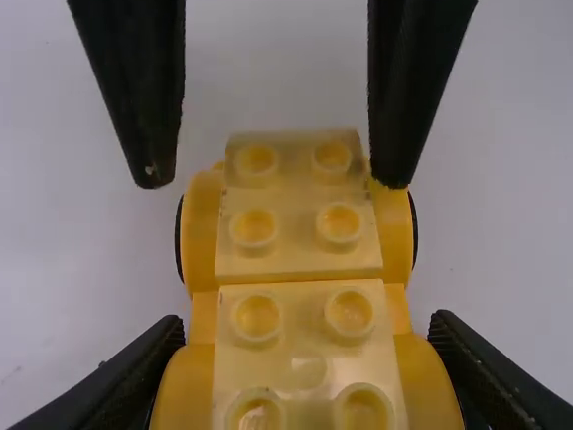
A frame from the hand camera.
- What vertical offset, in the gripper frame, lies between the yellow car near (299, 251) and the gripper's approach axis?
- Up by 1.1in.
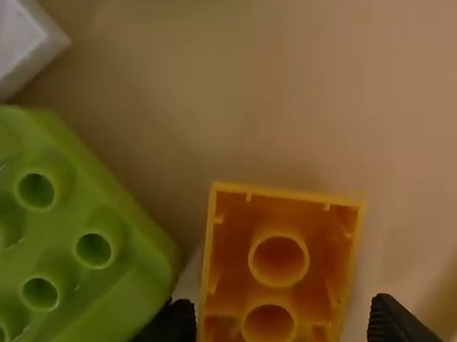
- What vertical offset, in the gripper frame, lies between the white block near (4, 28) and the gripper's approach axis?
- Up by 2.7in.
